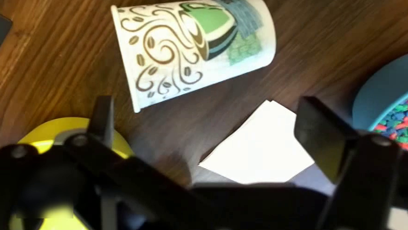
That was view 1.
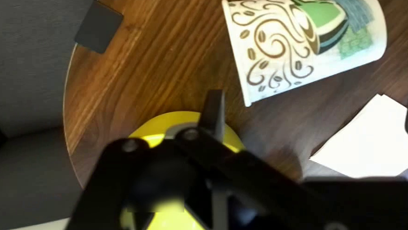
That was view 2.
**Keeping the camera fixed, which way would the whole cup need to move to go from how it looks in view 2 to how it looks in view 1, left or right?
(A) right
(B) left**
B

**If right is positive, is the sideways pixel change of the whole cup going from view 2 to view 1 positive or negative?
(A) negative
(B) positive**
A

